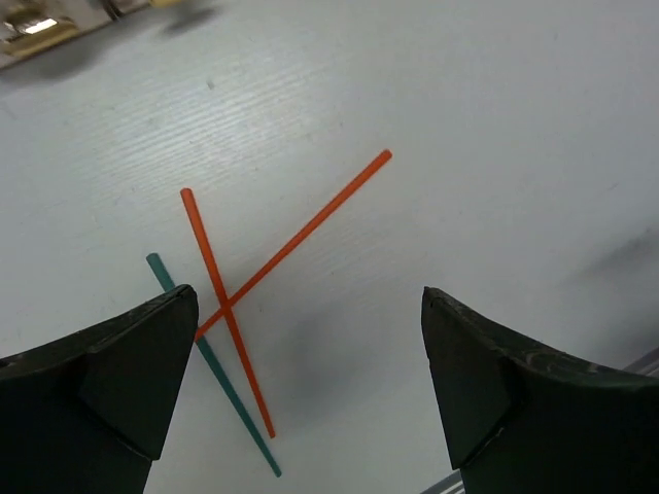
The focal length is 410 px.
the red chopsticks seen at column 229, row 309 camera range:
28 cm
camera range to the teal chopstick seen at column 230, row 392:
28 cm
range to the spot at column 18, row 253:
25 cm
direct distance the teal chopstick seen at column 230, row 392–the red chopsticks seen at column 229, row 309:
6 cm
